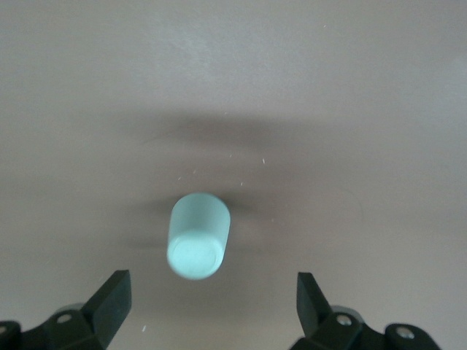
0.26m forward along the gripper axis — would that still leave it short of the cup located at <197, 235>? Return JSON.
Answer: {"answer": false}
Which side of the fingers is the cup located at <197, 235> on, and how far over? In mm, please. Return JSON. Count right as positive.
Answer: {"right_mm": -25}
